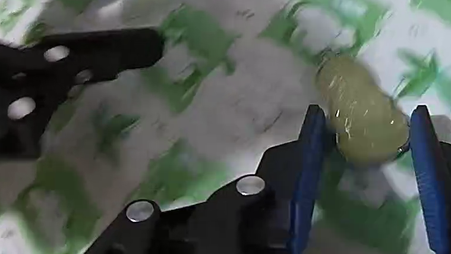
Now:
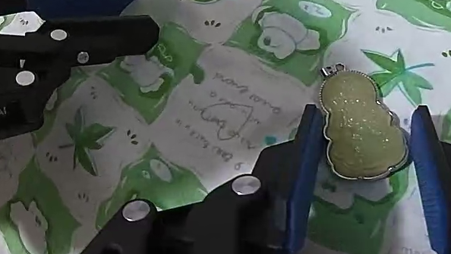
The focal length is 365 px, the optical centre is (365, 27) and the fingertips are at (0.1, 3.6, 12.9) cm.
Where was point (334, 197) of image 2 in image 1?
[366, 194]
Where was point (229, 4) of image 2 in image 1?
out of view
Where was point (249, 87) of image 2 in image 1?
[282, 82]
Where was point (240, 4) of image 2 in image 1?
out of view
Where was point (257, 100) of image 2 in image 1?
[290, 95]
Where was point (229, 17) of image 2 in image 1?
[261, 8]
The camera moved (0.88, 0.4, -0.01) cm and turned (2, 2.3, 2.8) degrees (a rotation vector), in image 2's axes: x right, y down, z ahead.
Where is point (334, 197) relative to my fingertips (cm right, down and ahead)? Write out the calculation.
Match in image 1: (366, 194)
Lens distortion: too large to triangulate
Estimated depth ≈ 10.9 cm
Right of the camera ≈ -1.0 cm
Down from the camera ≈ 5.5 cm
From the fingertips = (right, down, depth) - fingertips = (-1.0, 5.5, 10.9) - (0.1, 3.6, 12.9) = (-1.1, 1.9, -2.0) cm
Between the fingers? maybe
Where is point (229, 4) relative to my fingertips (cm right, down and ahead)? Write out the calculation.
Match in image 1: out of view, so can't triangulate
Estimated depth ≈ 16.1 cm
Right of the camera ≈ -6.3 cm
Down from the camera ≈ -1.1 cm
From the fingertips = (right, down, depth) - fingertips = (-6.3, -1.1, 16.1) - (0.1, 3.6, 12.9) = (-6.4, -4.7, 3.2) cm
Between the fingers? no
